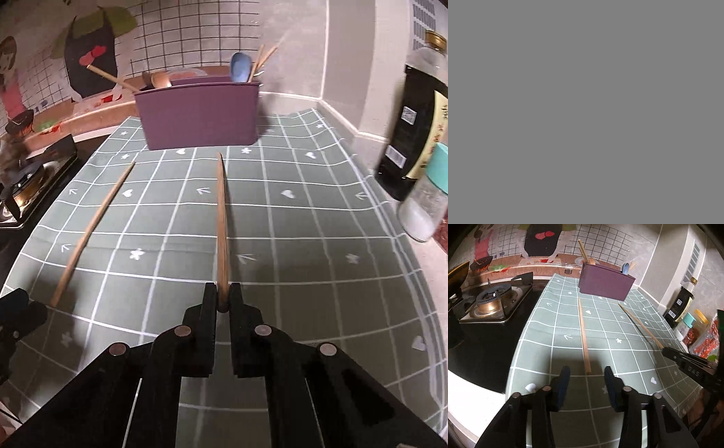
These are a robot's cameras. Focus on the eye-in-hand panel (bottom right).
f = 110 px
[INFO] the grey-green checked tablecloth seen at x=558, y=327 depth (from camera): 195 mm.
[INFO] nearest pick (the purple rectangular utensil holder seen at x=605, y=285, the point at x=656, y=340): The point at x=656, y=340.
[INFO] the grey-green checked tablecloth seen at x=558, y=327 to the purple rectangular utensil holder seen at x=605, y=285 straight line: 231 mm.
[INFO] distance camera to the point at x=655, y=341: 243 mm.
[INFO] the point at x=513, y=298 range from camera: 220 mm.
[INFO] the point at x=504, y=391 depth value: 93 mm.
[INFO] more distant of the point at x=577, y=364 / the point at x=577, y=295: The point at x=577, y=295.
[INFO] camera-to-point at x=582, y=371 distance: 147 mm.
